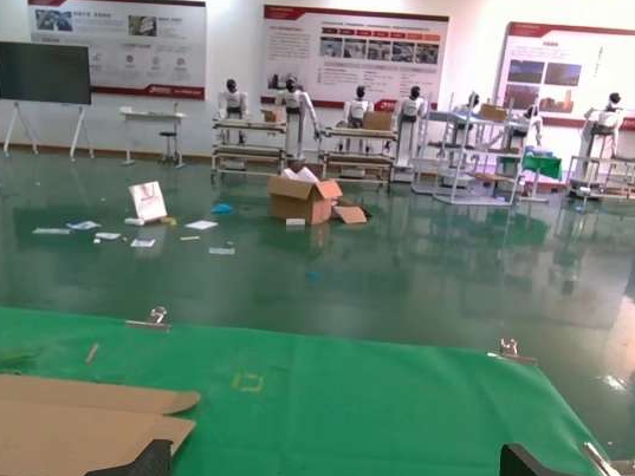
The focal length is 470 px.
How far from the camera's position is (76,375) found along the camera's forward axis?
610 mm

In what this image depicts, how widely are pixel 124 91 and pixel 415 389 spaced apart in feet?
21.303

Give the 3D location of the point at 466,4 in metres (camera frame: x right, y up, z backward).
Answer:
(1.769, 2.781, -5.609)

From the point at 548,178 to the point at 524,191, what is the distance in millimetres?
331

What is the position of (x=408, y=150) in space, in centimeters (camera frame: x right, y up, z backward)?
(118.4, 113.6, -611.1)

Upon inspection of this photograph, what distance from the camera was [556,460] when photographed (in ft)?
1.720

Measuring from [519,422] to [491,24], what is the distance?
603.1 cm

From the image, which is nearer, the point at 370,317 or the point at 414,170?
the point at 370,317

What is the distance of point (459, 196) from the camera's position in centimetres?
571.4

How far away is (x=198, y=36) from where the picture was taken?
19.256 ft

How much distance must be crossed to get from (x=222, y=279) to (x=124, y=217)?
5.341ft

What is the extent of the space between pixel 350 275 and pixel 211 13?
4.288 m

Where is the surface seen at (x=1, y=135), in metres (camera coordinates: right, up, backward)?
(-4.356, 1.421, -6.293)

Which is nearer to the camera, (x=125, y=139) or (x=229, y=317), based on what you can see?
(x=229, y=317)

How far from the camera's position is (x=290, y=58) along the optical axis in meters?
5.934

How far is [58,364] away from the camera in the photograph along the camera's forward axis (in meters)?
0.631

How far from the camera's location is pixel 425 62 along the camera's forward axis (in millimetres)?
5872

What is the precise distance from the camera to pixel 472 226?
4.550 m

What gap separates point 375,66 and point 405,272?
3.512 m

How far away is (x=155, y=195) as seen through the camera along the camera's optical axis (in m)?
4.143

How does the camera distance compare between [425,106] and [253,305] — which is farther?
[425,106]

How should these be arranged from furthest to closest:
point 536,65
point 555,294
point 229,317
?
point 536,65 > point 555,294 > point 229,317

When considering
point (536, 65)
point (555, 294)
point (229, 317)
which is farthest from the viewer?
point (536, 65)
